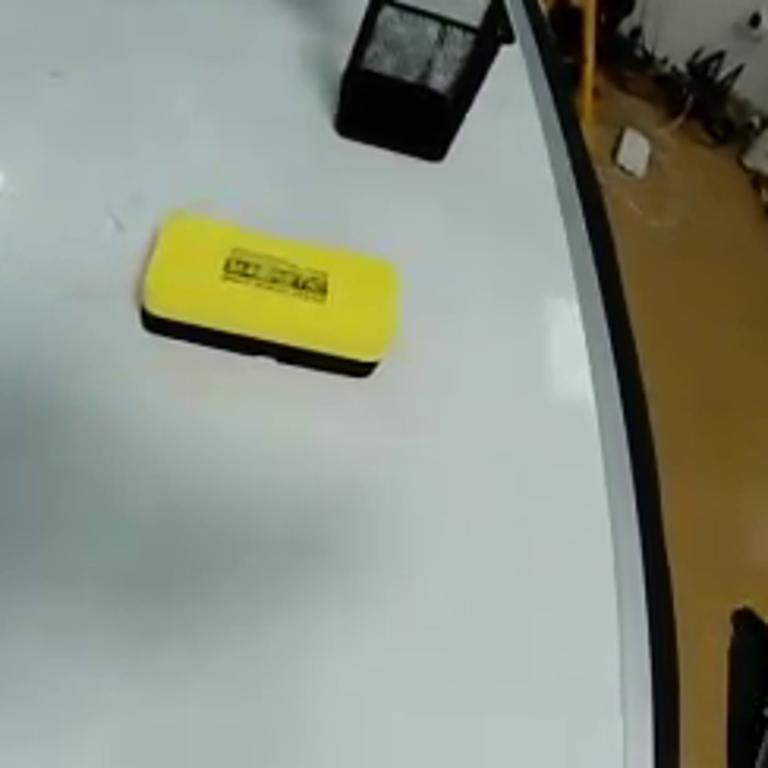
> Find the depth of the eraser located at column 272, row 291.
A) 28 cm
B) 47 cm
A
> What's the biggest dimension of the eraser located at column 272, row 291?
A) 11 cm
B) 17 cm
C) 43 cm
D) 27 cm
A
